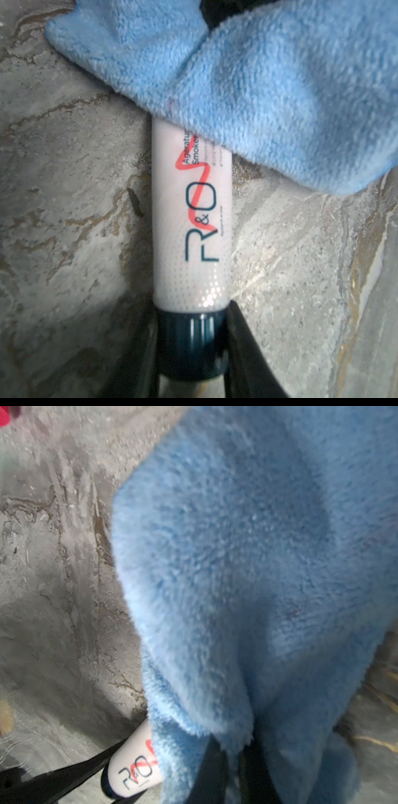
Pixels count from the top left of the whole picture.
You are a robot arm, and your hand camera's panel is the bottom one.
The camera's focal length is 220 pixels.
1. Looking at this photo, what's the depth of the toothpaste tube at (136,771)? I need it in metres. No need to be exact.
About 0.15 metres
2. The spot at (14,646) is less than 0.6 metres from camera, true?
Yes
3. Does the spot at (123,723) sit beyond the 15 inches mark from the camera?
No
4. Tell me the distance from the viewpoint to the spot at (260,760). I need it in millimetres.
About 70 millimetres
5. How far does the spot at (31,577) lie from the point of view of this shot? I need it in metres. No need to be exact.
About 0.22 metres
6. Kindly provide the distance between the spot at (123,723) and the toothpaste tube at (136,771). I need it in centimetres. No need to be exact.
About 5 centimetres
